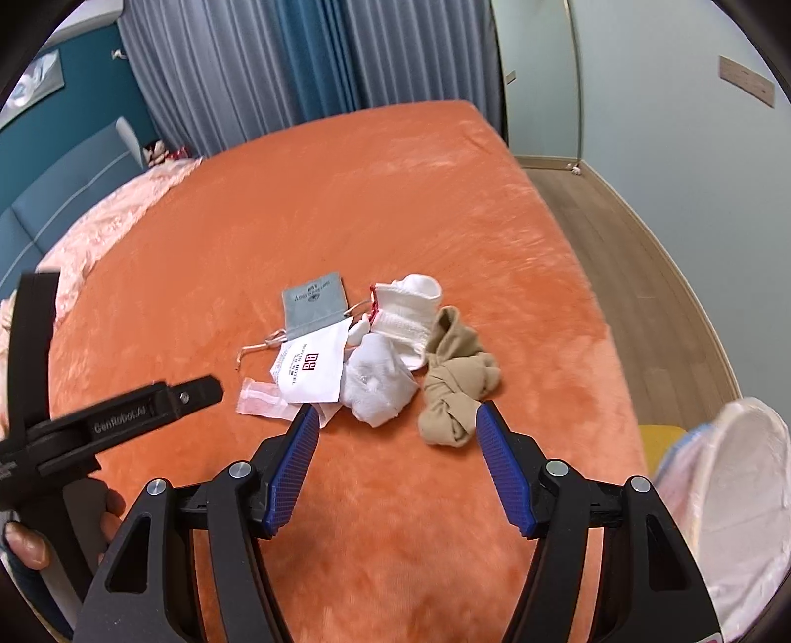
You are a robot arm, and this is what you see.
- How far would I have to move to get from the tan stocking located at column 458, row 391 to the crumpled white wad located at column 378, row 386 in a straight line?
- 2 inches
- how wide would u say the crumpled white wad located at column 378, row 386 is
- 2 inches
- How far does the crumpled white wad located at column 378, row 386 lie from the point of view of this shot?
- 8 inches
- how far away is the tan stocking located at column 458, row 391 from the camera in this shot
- 8 inches
